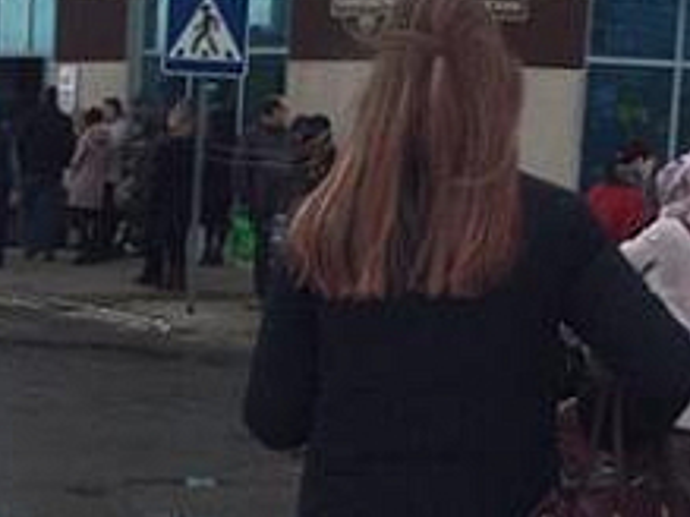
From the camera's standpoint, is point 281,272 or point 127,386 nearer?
point 281,272

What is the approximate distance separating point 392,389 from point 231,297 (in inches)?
569

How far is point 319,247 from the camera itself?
3.03 meters

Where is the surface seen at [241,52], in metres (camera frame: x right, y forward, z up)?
(-0.80, 15.21, 1.59)

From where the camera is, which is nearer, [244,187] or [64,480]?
[64,480]

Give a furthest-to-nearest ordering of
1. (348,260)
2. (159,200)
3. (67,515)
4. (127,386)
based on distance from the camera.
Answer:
(159,200)
(127,386)
(67,515)
(348,260)

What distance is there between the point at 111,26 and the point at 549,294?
19628 millimetres

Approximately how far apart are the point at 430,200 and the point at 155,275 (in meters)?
15.1

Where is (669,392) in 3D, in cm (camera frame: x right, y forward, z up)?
(48, 306, -20)

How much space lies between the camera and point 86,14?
22653 millimetres

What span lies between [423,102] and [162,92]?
18810mm

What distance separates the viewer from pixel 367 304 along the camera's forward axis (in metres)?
3.00

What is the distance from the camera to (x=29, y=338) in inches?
570

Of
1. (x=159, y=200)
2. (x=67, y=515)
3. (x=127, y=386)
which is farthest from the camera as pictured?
(x=159, y=200)

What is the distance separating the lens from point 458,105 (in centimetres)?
301

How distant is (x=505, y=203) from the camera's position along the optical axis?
2990mm

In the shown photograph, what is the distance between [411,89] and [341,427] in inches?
20.8

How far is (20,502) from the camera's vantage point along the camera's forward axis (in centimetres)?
854

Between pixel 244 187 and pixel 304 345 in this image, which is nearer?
pixel 304 345

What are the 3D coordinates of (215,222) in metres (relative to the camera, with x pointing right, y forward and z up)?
(-1.29, 19.82, 0.36)

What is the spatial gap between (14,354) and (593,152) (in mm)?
8031

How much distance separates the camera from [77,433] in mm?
10392

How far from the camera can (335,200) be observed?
120 inches
